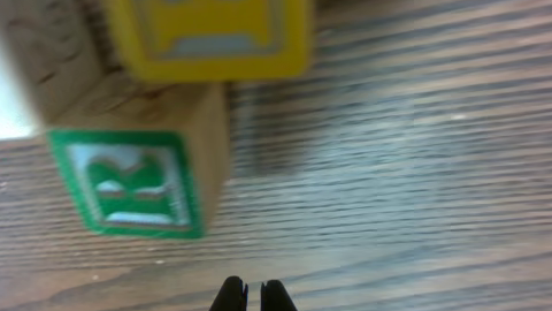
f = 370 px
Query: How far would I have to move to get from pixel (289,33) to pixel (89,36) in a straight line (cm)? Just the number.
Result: 5.8
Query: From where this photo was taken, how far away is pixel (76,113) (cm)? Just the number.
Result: 7.7
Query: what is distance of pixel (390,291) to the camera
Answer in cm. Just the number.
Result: 13.6
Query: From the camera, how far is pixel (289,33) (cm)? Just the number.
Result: 5.6
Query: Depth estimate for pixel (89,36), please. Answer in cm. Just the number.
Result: 8.9
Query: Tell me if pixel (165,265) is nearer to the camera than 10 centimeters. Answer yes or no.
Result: No.
